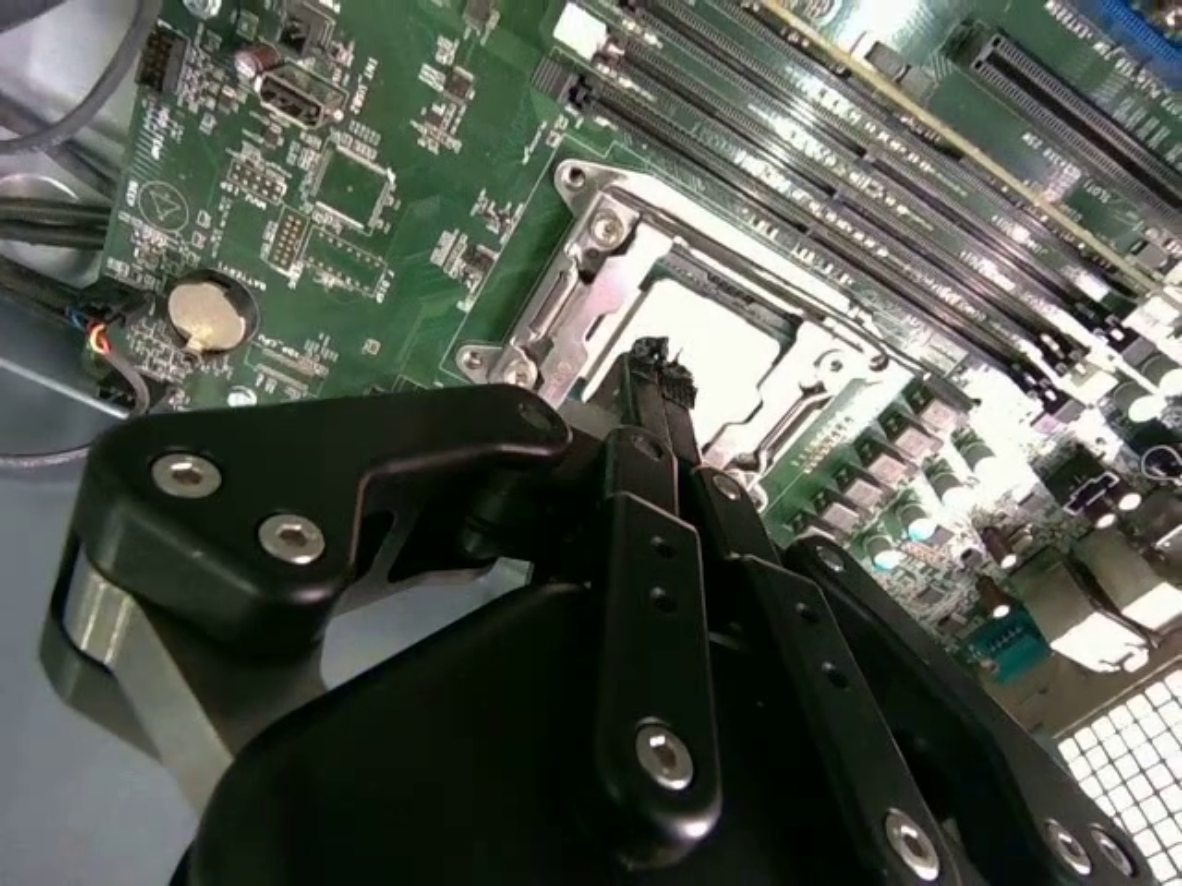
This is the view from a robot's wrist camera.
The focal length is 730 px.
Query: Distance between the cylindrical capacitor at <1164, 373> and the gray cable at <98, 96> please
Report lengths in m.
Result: 0.25 meters.
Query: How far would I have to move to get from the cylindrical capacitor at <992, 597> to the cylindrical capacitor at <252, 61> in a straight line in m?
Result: 0.25 meters.
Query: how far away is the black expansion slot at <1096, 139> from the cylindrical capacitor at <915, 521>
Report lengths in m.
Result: 0.11 meters.
